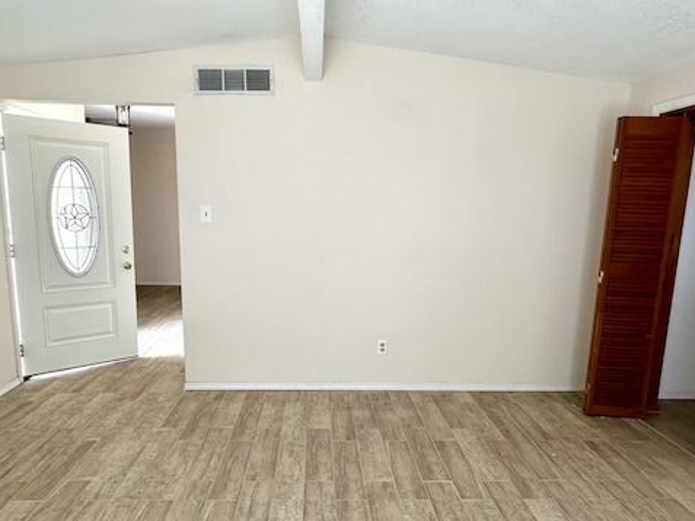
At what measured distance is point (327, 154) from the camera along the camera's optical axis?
3427 millimetres

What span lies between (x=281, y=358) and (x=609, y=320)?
241 centimetres

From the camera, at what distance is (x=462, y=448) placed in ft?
9.02

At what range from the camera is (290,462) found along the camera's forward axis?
8.31ft

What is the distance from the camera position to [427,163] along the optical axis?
347cm

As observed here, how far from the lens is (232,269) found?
348 cm

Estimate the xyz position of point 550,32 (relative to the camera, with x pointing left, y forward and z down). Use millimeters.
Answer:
(-1197, 2834, -1345)

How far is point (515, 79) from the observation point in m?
3.44

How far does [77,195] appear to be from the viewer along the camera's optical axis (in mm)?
3837

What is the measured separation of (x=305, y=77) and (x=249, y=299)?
1684mm

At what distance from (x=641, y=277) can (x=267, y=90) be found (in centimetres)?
293

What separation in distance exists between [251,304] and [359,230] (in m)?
1.02

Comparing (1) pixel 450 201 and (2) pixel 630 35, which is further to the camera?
(1) pixel 450 201

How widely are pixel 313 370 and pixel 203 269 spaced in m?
1.18

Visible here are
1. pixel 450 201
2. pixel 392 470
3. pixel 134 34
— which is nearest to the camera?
pixel 392 470

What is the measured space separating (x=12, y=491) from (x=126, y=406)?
1.03m

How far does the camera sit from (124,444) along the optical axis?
2.67 m

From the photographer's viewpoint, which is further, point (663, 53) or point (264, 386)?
point (264, 386)

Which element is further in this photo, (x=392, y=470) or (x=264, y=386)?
(x=264, y=386)

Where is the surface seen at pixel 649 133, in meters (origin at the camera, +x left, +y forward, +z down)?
(-1.95, 3.08, -0.82)

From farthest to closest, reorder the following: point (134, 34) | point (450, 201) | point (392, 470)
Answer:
point (450, 201)
point (134, 34)
point (392, 470)

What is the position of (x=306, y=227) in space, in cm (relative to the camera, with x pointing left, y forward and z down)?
(32, 347, -24)

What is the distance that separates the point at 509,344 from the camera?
3651 millimetres
